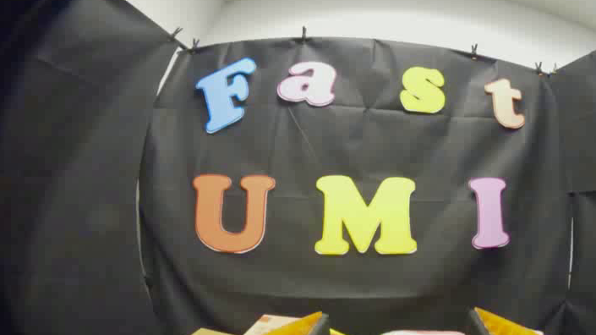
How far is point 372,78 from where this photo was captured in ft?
3.437

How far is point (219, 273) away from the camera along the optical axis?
3.055 feet

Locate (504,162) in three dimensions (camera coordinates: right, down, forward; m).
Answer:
(0.767, -0.047, 0.818)

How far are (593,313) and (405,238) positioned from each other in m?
0.862

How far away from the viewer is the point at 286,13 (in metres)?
1.325

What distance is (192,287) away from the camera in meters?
0.935

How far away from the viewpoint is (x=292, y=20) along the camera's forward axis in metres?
1.283

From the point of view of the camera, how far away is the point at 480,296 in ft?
2.294

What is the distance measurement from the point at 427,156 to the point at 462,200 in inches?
8.89

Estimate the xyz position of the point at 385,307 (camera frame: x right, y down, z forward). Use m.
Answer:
(0.261, 0.542, 0.771)

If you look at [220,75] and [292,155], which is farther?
[220,75]

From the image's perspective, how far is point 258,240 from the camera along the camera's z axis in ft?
3.099

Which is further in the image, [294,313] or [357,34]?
[357,34]

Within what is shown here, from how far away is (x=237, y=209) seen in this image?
1002mm

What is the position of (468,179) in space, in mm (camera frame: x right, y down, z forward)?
(605, 40, 838)

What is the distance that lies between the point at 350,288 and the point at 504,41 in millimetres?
1541

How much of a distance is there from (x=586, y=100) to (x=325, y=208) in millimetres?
1221

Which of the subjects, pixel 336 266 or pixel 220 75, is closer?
pixel 336 266

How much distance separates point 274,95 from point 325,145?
0.357m

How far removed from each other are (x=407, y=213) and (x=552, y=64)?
1256mm

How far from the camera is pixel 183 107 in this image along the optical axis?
1.234m
